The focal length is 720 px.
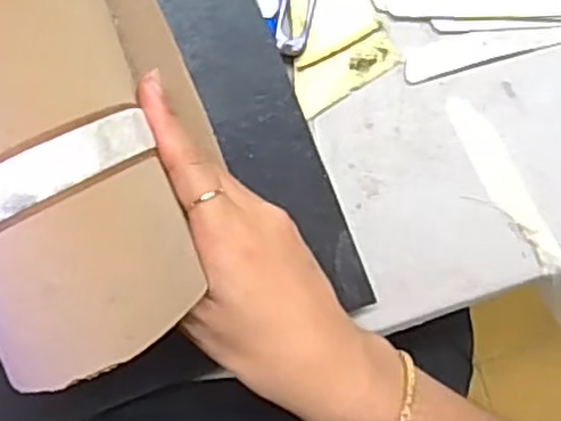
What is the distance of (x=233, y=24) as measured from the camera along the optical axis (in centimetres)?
37.8

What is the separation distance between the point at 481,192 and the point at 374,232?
0.06m

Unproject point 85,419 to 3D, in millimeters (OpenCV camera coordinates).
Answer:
(-108, 114, 403)

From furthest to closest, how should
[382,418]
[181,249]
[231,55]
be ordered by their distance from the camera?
1. [231,55]
2. [382,418]
3. [181,249]

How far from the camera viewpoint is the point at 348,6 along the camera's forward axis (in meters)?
0.40

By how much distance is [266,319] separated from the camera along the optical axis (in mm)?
315

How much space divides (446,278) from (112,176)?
23.1 cm

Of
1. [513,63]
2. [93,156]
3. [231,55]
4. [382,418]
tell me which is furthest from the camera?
[513,63]

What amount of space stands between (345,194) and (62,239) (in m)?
0.20

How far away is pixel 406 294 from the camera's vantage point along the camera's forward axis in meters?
0.43

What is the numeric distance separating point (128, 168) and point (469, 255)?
0.751ft

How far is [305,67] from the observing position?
0.40 meters

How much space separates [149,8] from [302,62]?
0.09 m

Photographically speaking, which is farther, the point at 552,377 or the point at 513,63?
the point at 552,377

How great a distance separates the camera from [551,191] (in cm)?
43.3

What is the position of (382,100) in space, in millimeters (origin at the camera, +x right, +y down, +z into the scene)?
(57, -63, 414)

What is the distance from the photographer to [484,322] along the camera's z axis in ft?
4.28

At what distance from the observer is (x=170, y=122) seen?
0.32m

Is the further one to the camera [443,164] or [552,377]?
[552,377]

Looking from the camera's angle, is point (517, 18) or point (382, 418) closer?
point (382, 418)

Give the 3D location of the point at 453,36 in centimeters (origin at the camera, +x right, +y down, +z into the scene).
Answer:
(9.6, -9.8, 41.2)

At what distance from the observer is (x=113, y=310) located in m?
0.26
